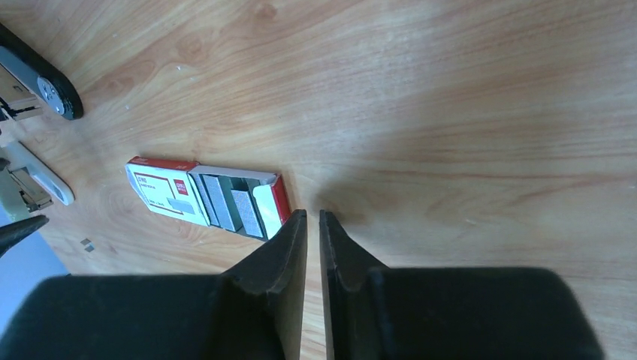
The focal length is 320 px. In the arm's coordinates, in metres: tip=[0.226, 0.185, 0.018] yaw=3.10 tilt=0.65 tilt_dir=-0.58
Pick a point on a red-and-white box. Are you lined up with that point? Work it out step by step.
Red-and-white box: pixel (162, 179)
Spot straight below the gripper: (311, 209)
Offset right in the picture: about -0.101 m
Offset up in the picture: about -0.010 m (as if seen from straight overhead; perspective puts the point's pixel above the landing spot)
Picture right, in the arm's axes = (cos(yaw), sin(yaw)) = (cos(3.10), sin(3.10)) = (-0.999, 0.042)
Picture up, in the arm's axes = (-sin(yaw), cos(yaw)) = (-0.042, -0.999)
Move = offset right * picture right + offset up * picture up = -0.101 * (-0.999, 0.042) + (-0.010) * (-0.042, -0.999) = (0.101, 0.006) m
New position = tip + move = (0.226, 0.185) + (0.101, 0.006) = (0.327, 0.191) m
Length of the move = sqrt(0.101^2 + 0.006^2) = 0.101 m
Lined up (within 0.02 m)? 0.101 >= 0.02, so no
